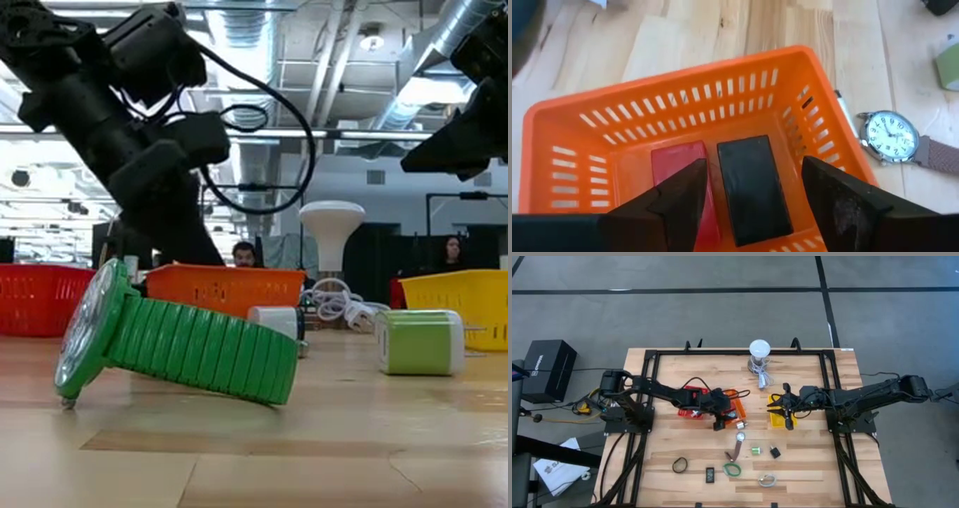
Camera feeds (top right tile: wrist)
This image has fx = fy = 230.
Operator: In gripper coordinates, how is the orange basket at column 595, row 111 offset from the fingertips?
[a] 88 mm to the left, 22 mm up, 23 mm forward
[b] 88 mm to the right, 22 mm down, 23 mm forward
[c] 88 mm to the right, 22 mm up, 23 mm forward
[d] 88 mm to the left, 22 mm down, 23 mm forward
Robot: [a] 88 mm to the left, 22 mm up, 23 mm forward
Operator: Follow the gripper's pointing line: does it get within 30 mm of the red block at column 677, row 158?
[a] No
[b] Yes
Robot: [a] No
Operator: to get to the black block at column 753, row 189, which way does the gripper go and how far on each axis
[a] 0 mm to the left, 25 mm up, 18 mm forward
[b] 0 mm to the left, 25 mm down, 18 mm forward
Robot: [b] 0 mm to the left, 25 mm down, 18 mm forward
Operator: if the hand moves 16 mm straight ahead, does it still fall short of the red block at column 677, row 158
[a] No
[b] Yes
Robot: [b] Yes
